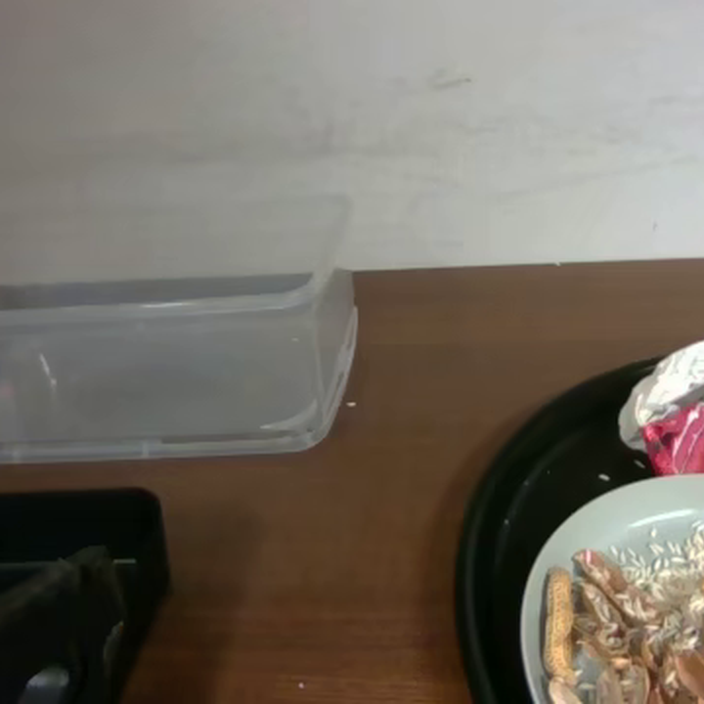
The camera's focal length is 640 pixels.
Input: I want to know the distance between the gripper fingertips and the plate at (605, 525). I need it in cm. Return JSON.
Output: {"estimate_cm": 23.0}
